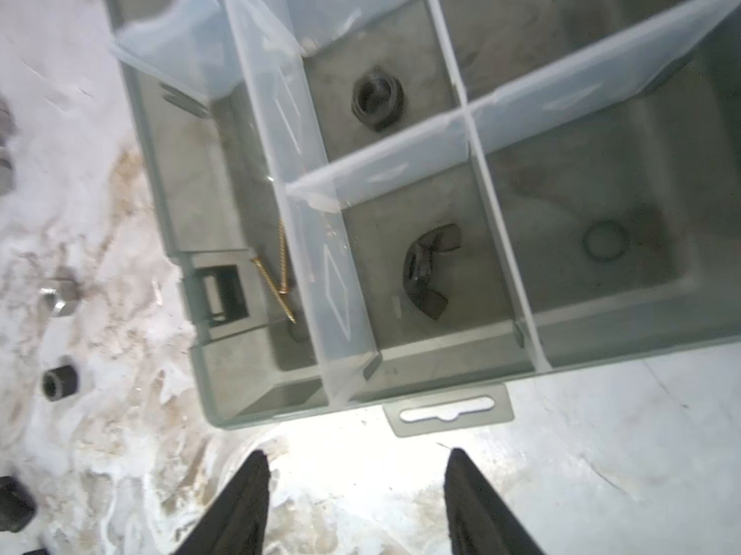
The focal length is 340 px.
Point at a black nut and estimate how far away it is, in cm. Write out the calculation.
Location: (376, 93)
Edges: (359, 78), (396, 121)
Span in pixels = √((396 − 359)² + (121 − 78)²) = 57 px
Actual span ≈ 2.6 cm
Depth = focal length × actual span / span in pixels = 340 × 2.6 / 57 = 15.5 cm
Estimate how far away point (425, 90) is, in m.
0.15
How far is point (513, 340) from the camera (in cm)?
14.5
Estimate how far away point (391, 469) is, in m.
0.17
